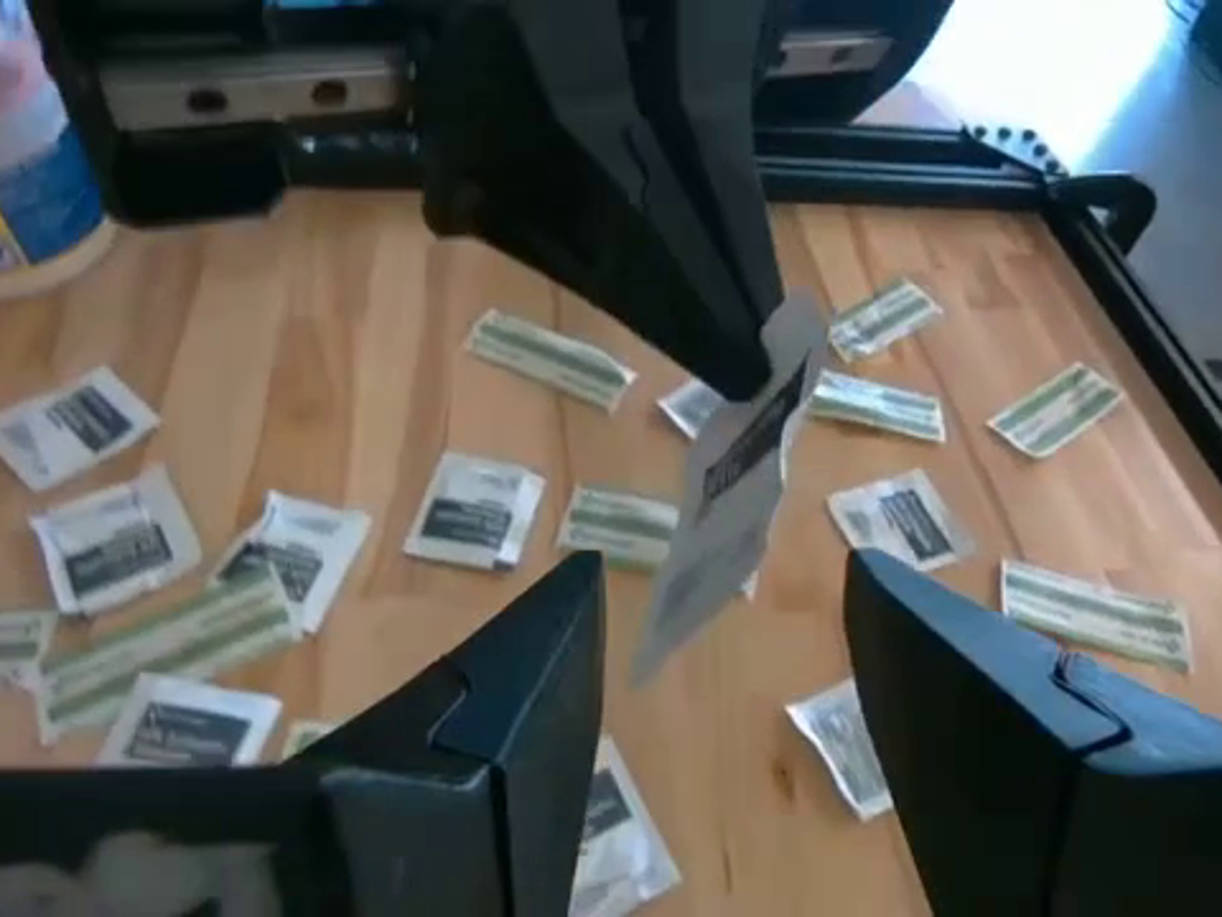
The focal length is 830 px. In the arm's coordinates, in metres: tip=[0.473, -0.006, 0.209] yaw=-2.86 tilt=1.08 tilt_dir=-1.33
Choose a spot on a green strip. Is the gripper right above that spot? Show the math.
Green strip: at (604, 373)
Spot straight below the gripper: below the picture
Gap right in the picture ≈ -0.026 m
Gap up in the picture ≈ 0.258 m
Picture right, in the arm's axes = (cos(yaw), sin(yaw)) = (cos(-2.86), sin(-2.86)) = (-0.961, -0.278)
Picture up, in the arm's axes = (-sin(yaw), cos(yaw)) = (0.278, -0.961)
Move = gap right × picture right + gap up × picture up = -0.026 × (-0.961, -0.278) + 0.258 × (0.278, -0.961) = (0.097, -0.241) m
Goal = tip + move = (0.473, -0.006) + (0.097, -0.241) = (0.570, -0.247) m
Length of the move = √(0.097² + (-0.241)²) = 0.260 m
Lined up (within 0.02 m)? 0.260 ≥ 0.02, so no
